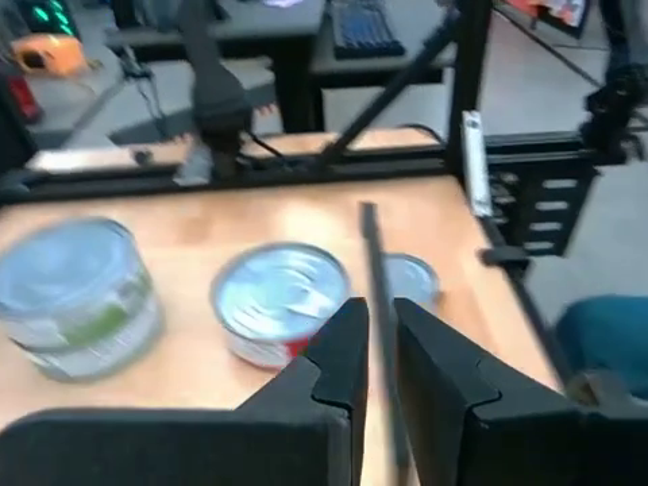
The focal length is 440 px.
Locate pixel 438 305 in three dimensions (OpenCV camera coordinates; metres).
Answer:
(0.135, 0.074, 0.514)

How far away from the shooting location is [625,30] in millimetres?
640

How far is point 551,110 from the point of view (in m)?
2.83

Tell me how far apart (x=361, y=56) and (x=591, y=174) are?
21.84 inches

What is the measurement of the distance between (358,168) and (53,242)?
20.74 inches

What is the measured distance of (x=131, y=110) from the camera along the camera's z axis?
331.1 cm

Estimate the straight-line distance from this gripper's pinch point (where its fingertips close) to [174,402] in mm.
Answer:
203

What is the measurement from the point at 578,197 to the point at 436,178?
262 millimetres

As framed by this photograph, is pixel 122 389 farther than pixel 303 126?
No

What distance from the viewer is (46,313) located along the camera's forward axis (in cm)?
24.0

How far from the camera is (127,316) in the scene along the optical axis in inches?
10.60

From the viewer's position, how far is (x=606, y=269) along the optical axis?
1.73 m

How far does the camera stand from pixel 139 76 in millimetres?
1082

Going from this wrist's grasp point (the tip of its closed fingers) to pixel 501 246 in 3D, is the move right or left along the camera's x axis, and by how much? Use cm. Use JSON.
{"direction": "right", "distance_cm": 23.0}

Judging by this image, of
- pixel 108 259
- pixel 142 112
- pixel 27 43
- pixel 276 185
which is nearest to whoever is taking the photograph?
pixel 108 259

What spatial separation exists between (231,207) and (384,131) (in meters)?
0.34

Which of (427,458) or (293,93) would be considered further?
(293,93)

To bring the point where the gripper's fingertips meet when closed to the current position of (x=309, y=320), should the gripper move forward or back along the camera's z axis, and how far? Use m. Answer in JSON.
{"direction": "forward", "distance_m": 0.155}

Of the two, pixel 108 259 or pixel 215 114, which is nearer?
pixel 108 259

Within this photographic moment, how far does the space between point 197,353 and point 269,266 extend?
0.247ft

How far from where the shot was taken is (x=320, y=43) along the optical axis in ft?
3.56

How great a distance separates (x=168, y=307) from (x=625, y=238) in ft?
6.95

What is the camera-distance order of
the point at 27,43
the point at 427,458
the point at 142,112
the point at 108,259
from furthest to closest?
the point at 27,43 → the point at 142,112 → the point at 108,259 → the point at 427,458

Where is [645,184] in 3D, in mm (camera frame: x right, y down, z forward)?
(1661, -304, 2205)

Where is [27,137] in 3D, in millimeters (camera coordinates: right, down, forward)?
(-1217, -436, 1810)

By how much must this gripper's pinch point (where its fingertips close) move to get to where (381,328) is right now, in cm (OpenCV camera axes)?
(2.2, 3.1, 15.4)

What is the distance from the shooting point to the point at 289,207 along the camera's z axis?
2.258ft
